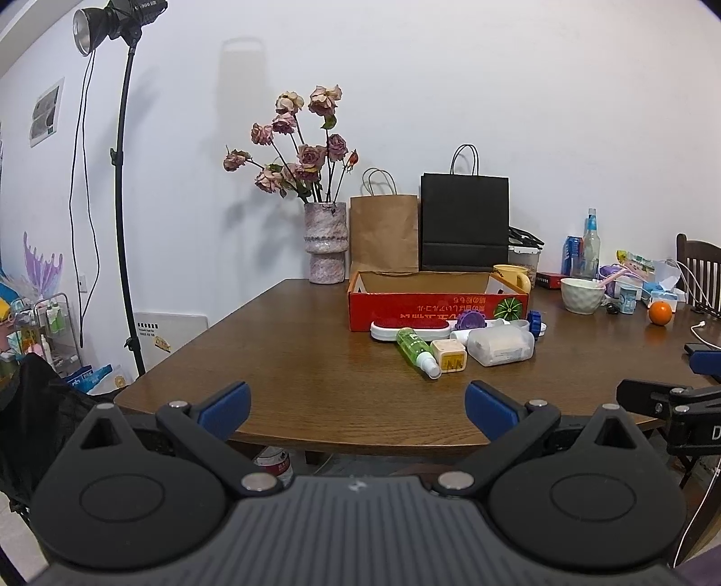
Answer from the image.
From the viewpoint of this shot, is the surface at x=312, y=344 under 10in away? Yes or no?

No

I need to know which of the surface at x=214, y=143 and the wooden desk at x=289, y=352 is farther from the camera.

surface at x=214, y=143

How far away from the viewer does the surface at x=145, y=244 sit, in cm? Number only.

116.8

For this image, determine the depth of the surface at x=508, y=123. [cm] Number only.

90.8

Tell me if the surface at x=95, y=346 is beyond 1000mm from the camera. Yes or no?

Yes

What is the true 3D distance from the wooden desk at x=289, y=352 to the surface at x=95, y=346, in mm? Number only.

1525

